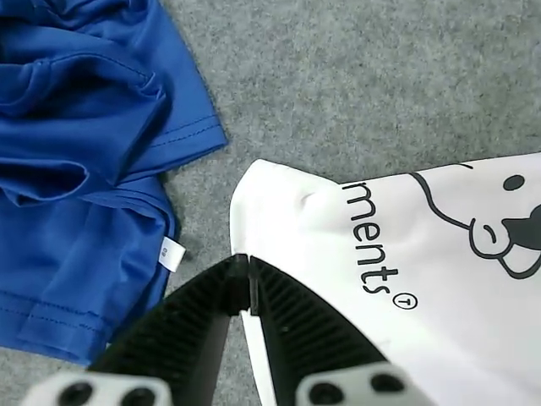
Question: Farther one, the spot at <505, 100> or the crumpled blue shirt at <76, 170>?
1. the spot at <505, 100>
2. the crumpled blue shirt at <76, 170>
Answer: 1.

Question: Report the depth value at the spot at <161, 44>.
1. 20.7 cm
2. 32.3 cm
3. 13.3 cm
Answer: 1.

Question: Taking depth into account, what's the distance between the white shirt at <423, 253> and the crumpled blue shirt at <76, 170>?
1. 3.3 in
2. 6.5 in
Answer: 2.

